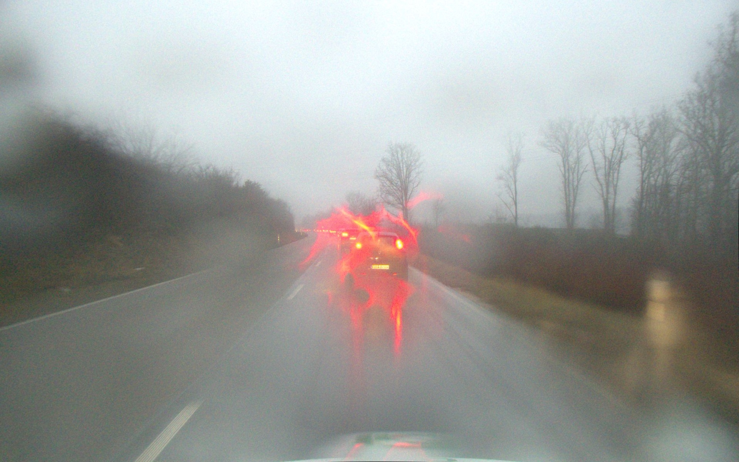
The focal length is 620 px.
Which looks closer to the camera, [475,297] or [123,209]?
[475,297]

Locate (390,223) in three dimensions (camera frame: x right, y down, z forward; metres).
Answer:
(0.40, -0.11, 16.82)

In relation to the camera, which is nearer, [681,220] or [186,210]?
[681,220]

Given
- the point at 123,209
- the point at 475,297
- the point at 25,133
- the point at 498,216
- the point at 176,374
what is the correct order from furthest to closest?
the point at 498,216 → the point at 123,209 → the point at 25,133 → the point at 475,297 → the point at 176,374

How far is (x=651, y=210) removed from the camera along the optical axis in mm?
7094

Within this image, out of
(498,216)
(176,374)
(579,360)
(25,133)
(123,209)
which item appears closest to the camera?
(176,374)

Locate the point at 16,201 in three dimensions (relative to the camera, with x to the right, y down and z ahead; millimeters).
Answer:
(-10806, -739, 18693)

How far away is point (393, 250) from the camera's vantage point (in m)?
16.8

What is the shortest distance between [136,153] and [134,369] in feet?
101

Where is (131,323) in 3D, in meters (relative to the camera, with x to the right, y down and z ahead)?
(-3.88, 1.47, 9.90)

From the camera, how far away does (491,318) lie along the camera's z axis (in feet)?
35.5

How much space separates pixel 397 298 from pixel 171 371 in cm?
1041

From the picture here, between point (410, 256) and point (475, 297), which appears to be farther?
point (410, 256)

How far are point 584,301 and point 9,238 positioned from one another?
17.0 meters

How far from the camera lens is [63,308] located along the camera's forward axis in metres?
11.8

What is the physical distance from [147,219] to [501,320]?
22.8 m

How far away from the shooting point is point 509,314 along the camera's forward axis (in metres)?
11.7

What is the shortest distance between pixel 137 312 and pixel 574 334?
24.8 ft

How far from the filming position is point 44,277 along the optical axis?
17120 mm

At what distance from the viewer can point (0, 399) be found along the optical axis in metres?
5.71

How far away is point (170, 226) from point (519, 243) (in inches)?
711

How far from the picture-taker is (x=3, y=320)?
10.1 m

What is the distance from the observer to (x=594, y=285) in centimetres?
1804
